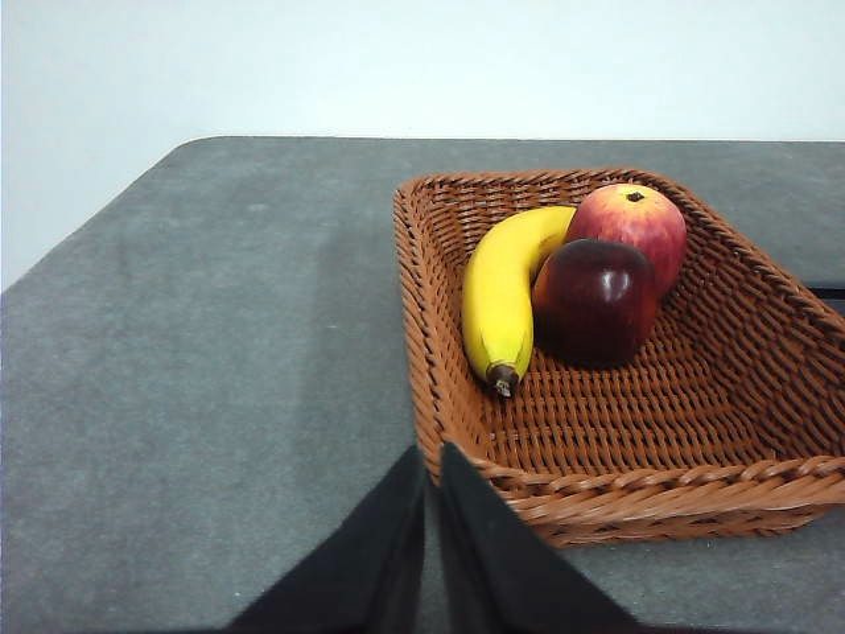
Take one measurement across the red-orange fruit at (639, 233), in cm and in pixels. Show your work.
True span: about 6.9 cm
Edge pixels: (583, 198), (683, 261)
Span in the image = sqrt((683 - 583)^2 + (261 - 198)^2) = 118 px
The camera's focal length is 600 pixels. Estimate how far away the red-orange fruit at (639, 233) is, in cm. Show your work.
Distance from the camera = focal length * true span / span in the image = 600 * 6.9 / 118 = 35.1 cm
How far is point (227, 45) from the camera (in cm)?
66.9
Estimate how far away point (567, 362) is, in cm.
33.4
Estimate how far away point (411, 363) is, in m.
0.250
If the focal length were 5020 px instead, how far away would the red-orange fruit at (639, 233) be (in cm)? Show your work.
Distance from the camera = focal length * true span / span in the image = 5020 * 6.9 / 118 = 293.5 cm
